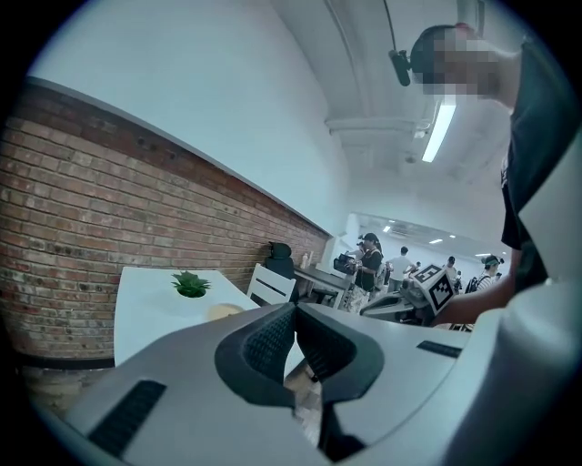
Q1. Tell me the distance between the camera and the point at x=313, y=283. Report lengths in meters. Format: JSON
A1. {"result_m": 2.72}

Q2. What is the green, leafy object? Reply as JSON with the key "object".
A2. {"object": "plant"}

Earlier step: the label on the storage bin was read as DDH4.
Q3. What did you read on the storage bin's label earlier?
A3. It read DDH4.

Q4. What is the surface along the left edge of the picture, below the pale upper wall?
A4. It is a brick wall.

Q5. Pick the farther one: the spot located at x=224, y=311 or the point at x=316, y=248. Format: JSON
A5. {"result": "point at x=316, y=248"}

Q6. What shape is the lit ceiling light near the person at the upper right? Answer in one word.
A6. Rectangular

Q7. How far is the point at x=365, y=188 from where the picture was taken, in meters? Format: JSON
A7. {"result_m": 2.98}

